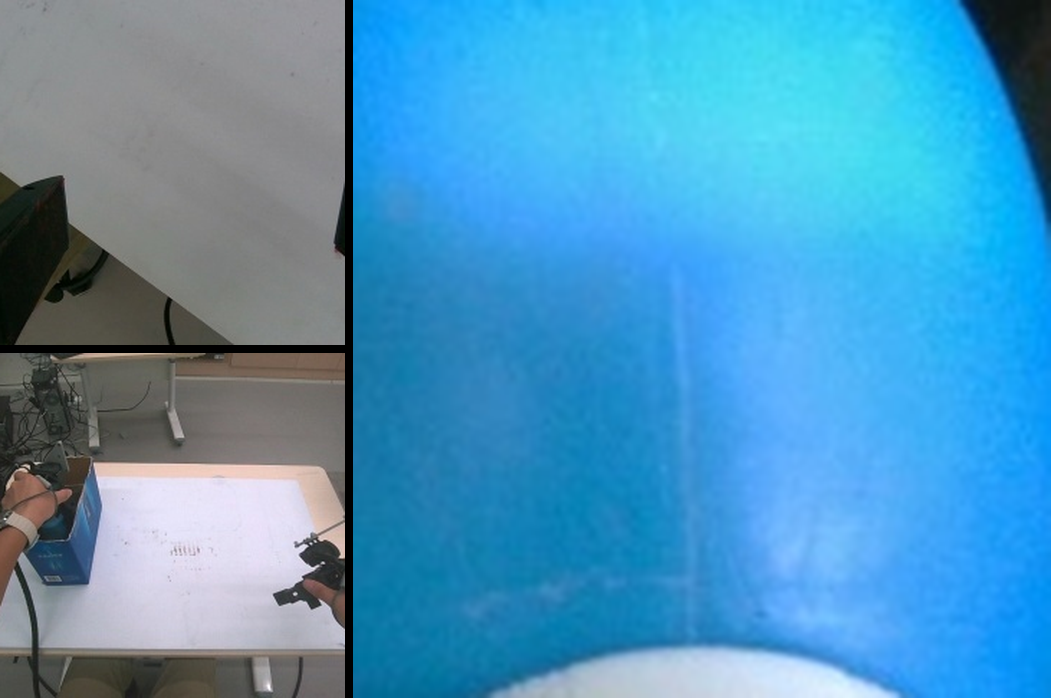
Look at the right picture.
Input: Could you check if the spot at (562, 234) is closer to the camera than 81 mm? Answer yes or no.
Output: yes
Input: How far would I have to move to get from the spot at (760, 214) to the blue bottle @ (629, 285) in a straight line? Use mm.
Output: 9 mm
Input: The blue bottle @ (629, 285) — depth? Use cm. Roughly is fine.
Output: 6 cm
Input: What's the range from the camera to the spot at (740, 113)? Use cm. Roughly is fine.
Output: 7 cm
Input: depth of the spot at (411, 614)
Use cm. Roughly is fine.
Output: 6 cm
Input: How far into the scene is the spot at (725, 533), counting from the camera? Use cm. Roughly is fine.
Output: 6 cm
